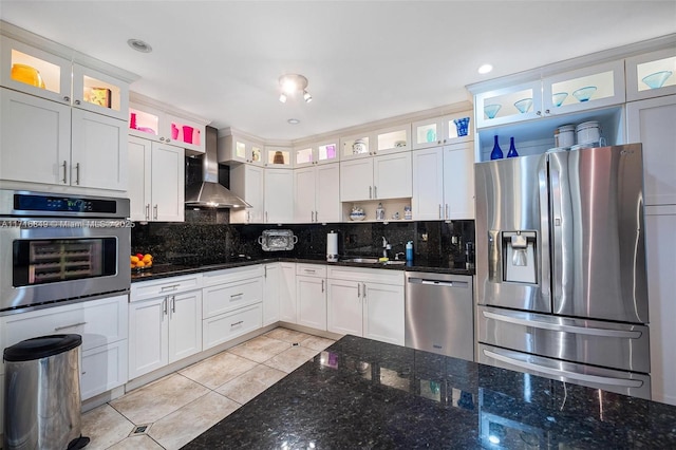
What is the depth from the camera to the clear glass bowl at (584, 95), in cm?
220.9
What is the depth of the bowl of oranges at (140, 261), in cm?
285.5
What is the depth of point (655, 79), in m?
2.00
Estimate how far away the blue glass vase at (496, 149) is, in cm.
269.7
